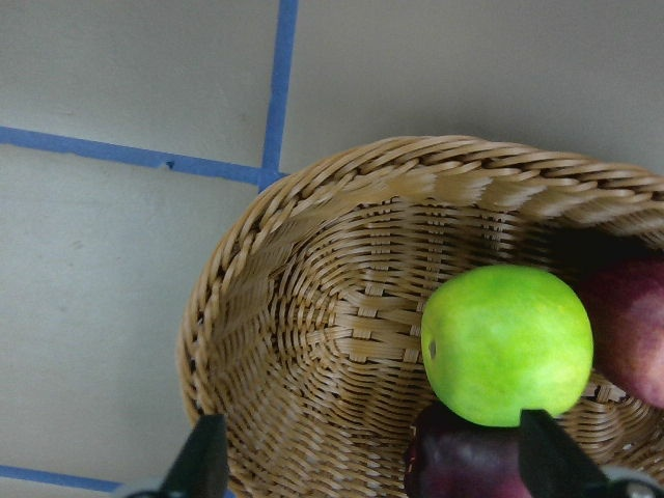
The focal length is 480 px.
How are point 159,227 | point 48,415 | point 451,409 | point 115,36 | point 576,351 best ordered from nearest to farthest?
1. point 576,351
2. point 451,409
3. point 115,36
4. point 159,227
5. point 48,415

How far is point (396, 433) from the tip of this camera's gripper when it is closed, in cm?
17.3

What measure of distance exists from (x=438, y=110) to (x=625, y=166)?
0.101m

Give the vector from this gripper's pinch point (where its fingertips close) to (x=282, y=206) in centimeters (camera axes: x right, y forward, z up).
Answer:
(-3.5, 5.5, 7.6)

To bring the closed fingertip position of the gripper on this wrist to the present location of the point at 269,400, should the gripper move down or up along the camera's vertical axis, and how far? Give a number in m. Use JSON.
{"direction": "down", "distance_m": 0.034}

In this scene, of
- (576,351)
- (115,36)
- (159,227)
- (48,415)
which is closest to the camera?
(576,351)

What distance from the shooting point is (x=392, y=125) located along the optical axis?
274 millimetres

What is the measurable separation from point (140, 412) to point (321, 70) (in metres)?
0.254

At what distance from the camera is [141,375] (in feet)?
1.057

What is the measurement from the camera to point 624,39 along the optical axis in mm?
260

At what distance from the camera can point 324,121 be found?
27.4cm

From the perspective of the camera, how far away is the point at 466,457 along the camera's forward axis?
25.7cm

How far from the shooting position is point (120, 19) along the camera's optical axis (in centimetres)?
25.9

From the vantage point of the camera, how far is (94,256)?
29.9cm

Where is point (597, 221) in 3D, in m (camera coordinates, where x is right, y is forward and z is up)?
(0.141, 0.259, 0.015)

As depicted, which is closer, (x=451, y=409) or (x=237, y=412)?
(x=451, y=409)

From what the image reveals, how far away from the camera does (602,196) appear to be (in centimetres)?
21.5

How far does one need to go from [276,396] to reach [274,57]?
198 mm

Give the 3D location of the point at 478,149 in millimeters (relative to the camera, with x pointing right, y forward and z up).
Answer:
(62, 207, 43)

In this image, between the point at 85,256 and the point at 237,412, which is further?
the point at 85,256

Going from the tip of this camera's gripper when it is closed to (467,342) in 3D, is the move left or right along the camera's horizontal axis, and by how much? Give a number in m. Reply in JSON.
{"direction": "right", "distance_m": 0.050}

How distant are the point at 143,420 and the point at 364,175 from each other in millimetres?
242

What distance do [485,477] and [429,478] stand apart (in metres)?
0.030

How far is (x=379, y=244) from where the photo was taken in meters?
0.281

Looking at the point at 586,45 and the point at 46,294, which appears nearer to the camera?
the point at 586,45

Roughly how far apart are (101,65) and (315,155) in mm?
128

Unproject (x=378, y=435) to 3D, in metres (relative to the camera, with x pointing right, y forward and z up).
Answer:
(0.029, 0.319, -0.123)
